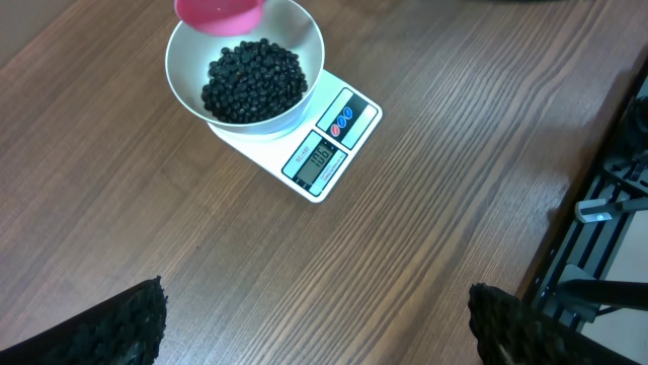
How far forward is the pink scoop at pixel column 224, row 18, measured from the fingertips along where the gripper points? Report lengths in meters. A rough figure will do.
Roughly 0.26 meters.

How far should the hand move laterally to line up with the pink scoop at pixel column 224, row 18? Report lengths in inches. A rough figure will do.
Left 4 inches.

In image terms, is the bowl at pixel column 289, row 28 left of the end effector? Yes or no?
Yes.

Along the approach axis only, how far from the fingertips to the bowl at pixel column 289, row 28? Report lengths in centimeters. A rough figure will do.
Roughly 36 centimeters.

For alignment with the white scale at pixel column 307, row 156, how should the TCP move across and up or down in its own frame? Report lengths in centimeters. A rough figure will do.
Left 2 centimeters, down 8 centimeters.

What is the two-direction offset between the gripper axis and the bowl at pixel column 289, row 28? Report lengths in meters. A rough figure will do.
Left 0.04 meters, up 0.07 meters.

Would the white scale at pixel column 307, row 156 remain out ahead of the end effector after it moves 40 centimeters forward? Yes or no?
No.

